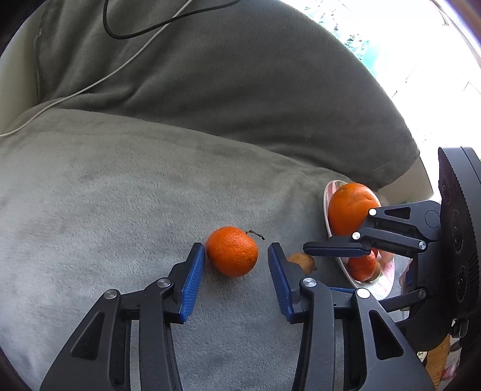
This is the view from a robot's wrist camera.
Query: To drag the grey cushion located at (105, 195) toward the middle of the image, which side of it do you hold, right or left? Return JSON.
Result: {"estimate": "right"}
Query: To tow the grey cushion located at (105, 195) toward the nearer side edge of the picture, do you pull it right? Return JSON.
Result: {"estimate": "no"}
